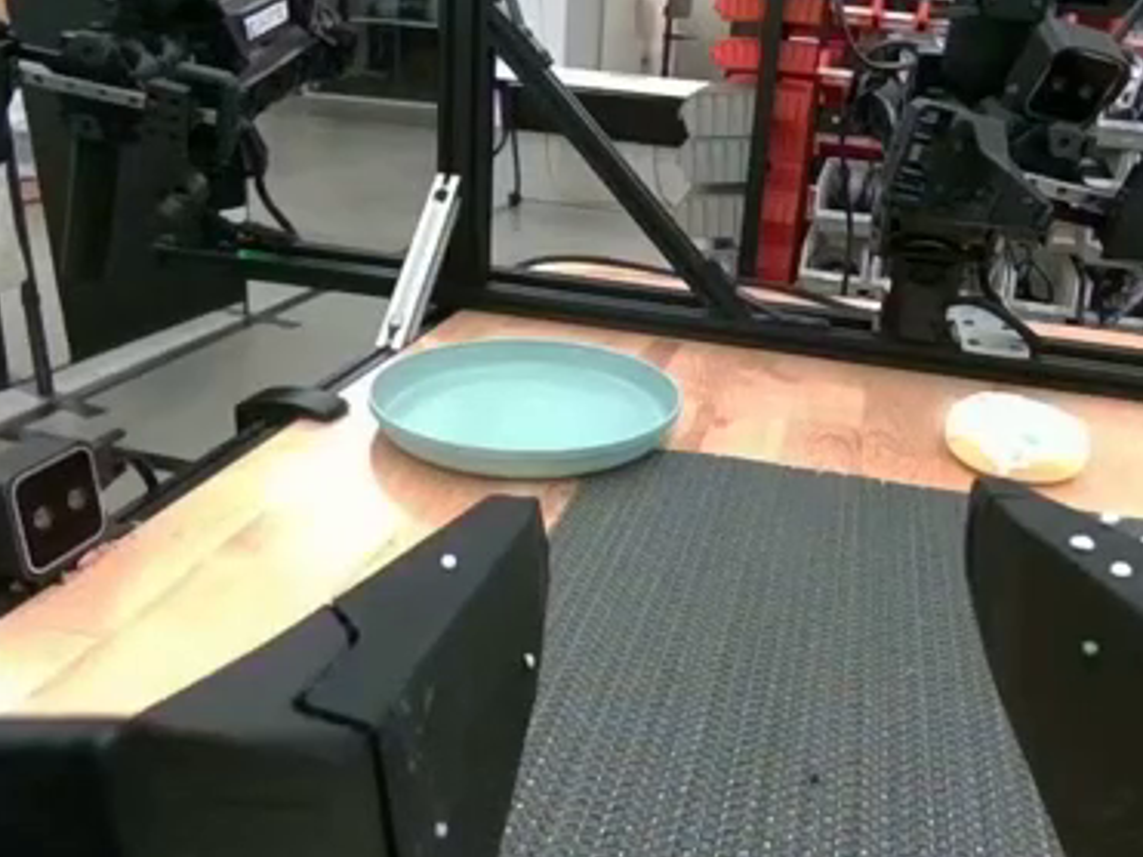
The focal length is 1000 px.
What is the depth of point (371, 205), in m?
3.955
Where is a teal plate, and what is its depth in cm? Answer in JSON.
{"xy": [506, 405], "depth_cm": 61.2}
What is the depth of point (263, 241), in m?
0.857
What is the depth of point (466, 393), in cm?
61.9
